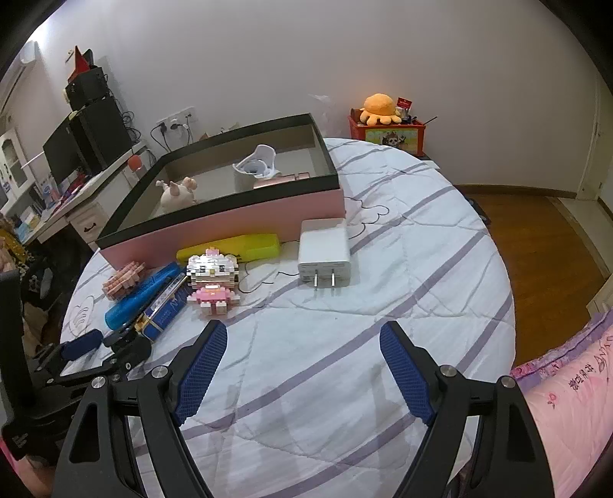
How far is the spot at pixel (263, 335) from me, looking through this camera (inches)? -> 6.2
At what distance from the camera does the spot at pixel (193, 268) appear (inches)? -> 6.9
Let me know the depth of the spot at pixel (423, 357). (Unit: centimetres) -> 7.8
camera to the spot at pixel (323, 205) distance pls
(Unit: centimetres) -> 19.3
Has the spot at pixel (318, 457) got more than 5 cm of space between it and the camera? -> yes
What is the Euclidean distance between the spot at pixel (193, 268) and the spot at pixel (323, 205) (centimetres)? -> 11.8
